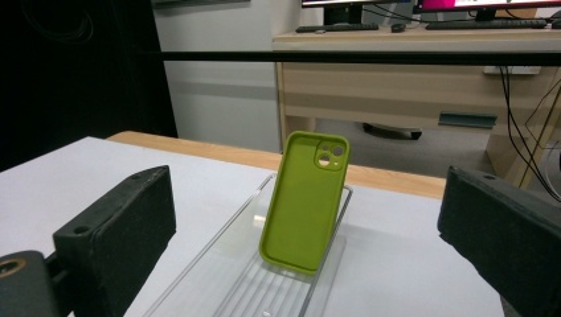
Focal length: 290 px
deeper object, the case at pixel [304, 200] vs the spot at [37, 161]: The spot at [37, 161]
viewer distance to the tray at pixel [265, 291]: 11.2 inches
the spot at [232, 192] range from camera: 17.6 inches
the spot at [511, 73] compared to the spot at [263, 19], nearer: The spot at [511, 73]
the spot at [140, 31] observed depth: 56.5 inches
